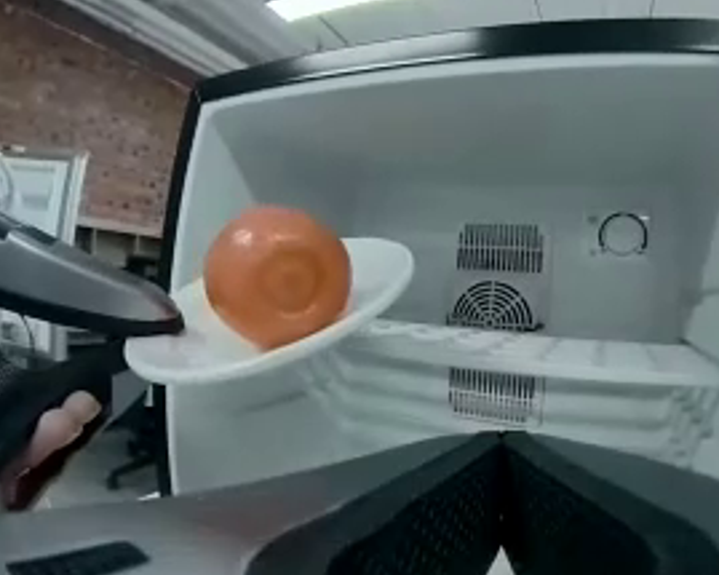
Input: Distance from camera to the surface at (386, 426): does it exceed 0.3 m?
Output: Yes.
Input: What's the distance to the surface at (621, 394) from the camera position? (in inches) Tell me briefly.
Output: The surface at (621, 394) appears at a camera distance of 11.8 in.
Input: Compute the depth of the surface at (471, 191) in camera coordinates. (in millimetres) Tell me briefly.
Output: Measured from the camera, the surface at (471, 191) is 377 mm away.
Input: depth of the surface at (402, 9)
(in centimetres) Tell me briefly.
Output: The camera sees the surface at (402, 9) at a depth of 234.1 cm.
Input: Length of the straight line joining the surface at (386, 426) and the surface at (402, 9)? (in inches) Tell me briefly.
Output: The straight-line distance between the surface at (386, 426) and the surface at (402, 9) is 108.6 in.
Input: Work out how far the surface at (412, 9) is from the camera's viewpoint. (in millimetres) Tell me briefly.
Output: In camera coordinates, the surface at (412, 9) has a depth of 2312 mm.
